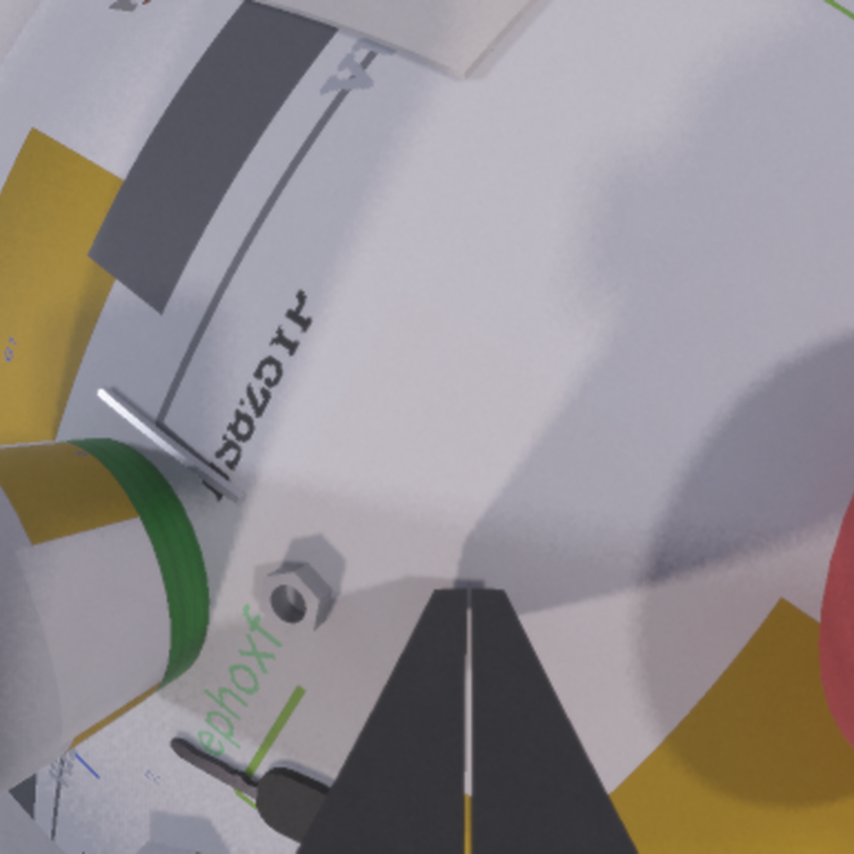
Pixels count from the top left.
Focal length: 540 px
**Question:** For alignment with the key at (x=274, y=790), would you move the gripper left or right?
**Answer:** Left

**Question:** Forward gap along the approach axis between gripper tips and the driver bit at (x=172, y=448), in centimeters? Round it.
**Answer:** 2 cm

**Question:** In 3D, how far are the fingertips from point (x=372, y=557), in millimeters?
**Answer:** 21 mm

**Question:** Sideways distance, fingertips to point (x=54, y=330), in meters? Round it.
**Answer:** 0.12 m to the left

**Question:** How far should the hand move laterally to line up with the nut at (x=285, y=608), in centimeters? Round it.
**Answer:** 4 cm to the left

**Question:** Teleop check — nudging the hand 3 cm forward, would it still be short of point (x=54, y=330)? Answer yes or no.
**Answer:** Yes

